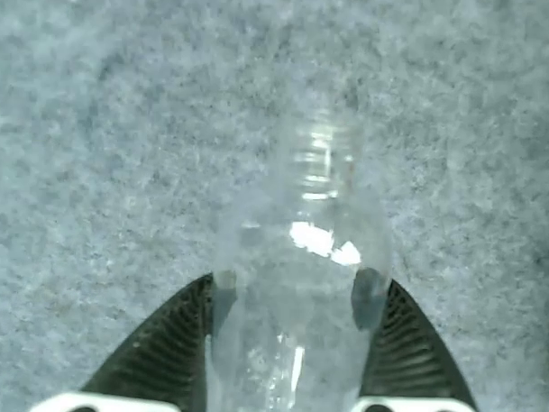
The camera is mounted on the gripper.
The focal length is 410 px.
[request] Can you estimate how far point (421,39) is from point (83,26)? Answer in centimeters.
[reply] 11.0
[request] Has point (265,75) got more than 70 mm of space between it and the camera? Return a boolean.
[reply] True
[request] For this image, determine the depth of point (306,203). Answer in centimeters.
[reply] 13.1
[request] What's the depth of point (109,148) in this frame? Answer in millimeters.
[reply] 139
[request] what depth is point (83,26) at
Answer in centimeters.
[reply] 13.3
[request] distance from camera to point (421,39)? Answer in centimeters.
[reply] 13.4
